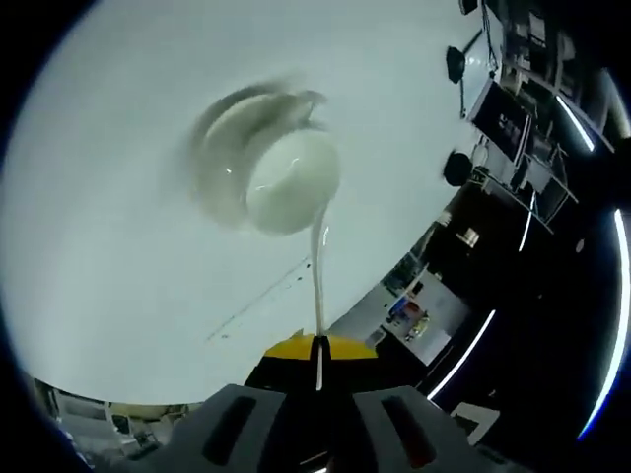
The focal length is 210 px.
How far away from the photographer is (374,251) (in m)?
0.616

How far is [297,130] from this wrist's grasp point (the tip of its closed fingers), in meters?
0.131

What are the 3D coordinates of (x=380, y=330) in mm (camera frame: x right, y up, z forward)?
(841, -1285, 2595)

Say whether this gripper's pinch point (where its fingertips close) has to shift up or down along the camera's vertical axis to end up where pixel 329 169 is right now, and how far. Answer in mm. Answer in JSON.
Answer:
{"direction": "up", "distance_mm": 118}

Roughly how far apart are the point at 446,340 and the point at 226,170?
171.96 inches

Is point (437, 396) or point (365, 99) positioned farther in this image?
point (437, 396)

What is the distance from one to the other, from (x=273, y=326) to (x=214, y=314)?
21.4cm

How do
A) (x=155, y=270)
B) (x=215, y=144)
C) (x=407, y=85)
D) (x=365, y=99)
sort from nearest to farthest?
(x=215, y=144) → (x=155, y=270) → (x=365, y=99) → (x=407, y=85)

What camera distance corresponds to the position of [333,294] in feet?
1.998

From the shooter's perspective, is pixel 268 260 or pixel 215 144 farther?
pixel 268 260

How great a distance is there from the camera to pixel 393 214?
21.31 inches

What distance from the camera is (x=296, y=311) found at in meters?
0.507

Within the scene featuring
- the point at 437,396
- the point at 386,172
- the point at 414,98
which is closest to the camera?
the point at 414,98

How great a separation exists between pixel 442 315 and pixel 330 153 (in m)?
5.558

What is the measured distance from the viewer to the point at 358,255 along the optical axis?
1.785 ft

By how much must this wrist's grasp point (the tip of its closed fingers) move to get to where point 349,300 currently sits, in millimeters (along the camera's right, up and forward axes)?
(106, -186, 650)

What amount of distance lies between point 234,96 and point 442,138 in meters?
0.564

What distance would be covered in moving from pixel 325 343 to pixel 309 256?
11.29 inches

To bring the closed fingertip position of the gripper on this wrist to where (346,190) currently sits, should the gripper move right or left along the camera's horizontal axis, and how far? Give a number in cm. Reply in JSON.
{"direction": "right", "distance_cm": 3.3}

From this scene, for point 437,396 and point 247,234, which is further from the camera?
point 437,396

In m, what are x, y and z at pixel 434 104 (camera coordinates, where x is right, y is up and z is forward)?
(0.258, 0.298, 0.343)

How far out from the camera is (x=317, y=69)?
0.546 ft

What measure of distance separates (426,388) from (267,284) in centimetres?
467.0

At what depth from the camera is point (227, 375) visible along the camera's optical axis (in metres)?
0.510

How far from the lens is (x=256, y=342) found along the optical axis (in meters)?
0.477

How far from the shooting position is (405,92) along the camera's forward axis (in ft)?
0.877

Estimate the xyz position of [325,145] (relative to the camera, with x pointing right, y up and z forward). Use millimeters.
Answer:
(5, 75, 157)
